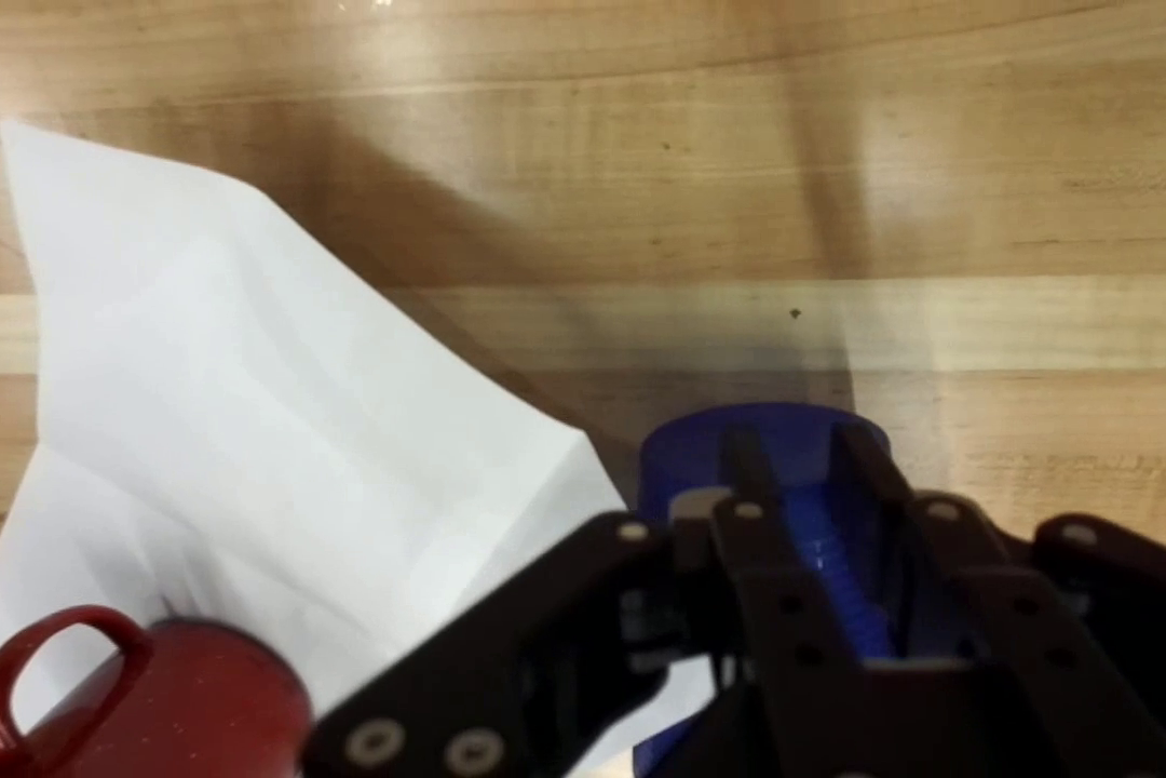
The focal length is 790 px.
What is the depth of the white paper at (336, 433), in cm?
26.1
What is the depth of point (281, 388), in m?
0.246
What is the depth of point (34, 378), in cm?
25.6
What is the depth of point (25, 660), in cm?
23.7
